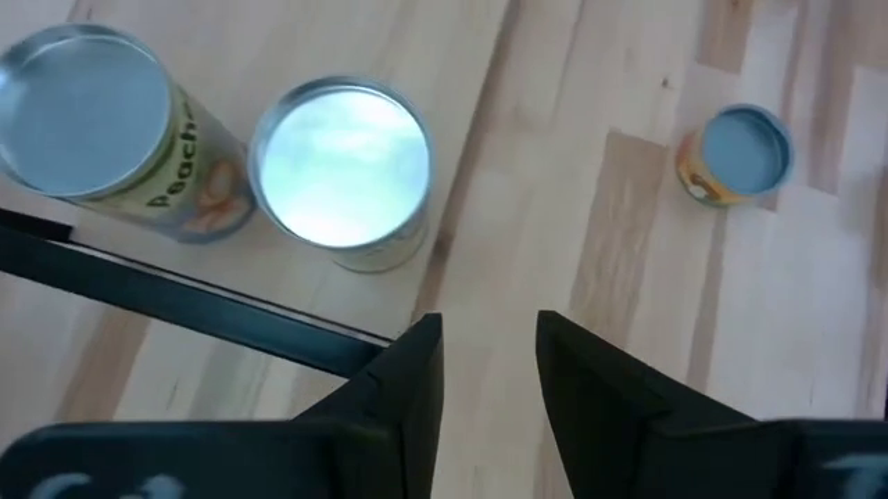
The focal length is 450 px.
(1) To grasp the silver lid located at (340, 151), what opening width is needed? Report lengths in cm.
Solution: About 6.6 cm.
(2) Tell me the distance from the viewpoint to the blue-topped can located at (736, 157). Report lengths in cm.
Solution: About 30.3 cm.
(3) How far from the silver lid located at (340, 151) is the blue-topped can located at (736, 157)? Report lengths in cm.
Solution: About 27.3 cm.
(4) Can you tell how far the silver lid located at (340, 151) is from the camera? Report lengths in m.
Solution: About 0.170 m.
